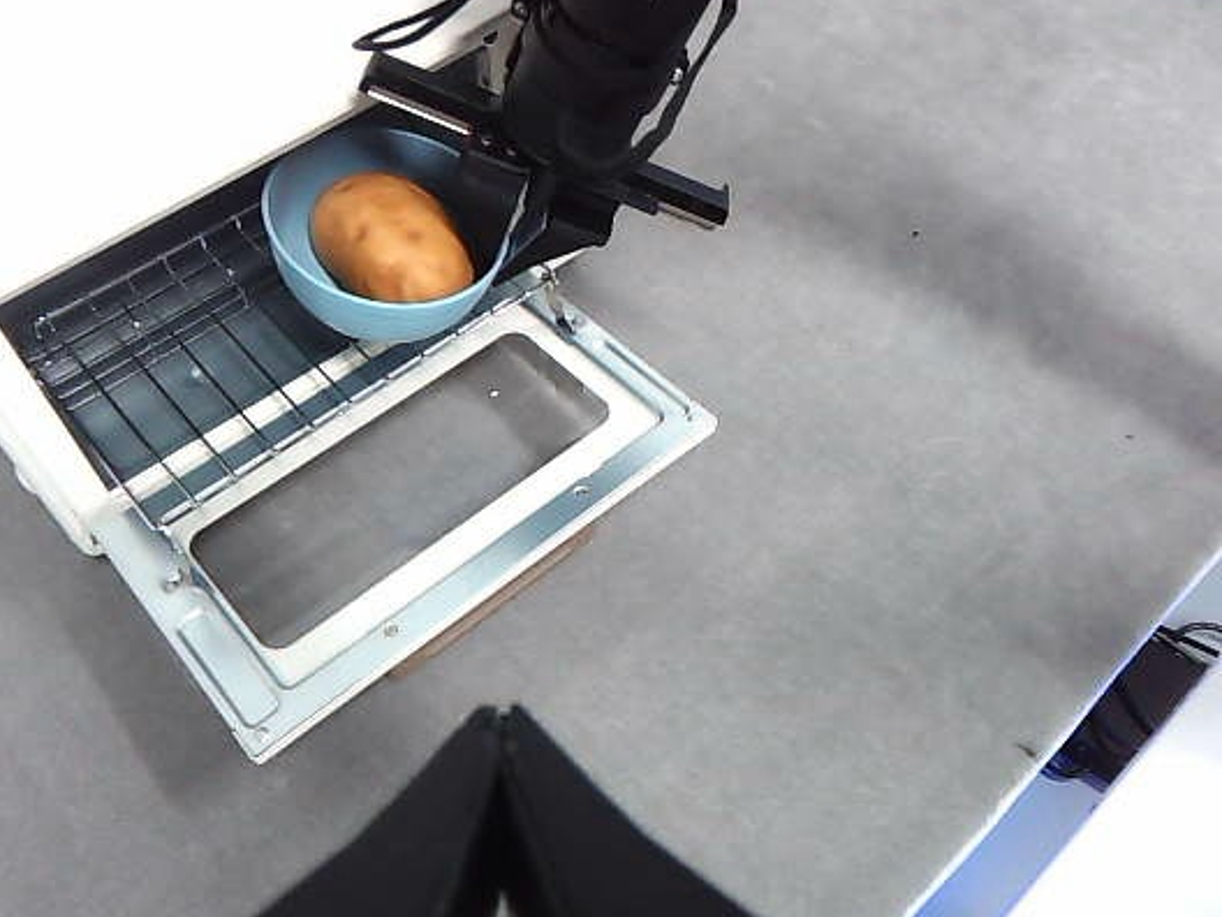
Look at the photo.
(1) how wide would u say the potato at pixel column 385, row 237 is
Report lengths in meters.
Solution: Looks like 0.066 m.
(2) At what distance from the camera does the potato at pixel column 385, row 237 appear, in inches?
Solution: Somewhere near 20.2 in.
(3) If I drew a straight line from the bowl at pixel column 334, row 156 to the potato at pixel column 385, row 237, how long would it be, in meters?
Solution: About 0.061 m apart.
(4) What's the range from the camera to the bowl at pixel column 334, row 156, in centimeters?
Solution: 53.8 cm.
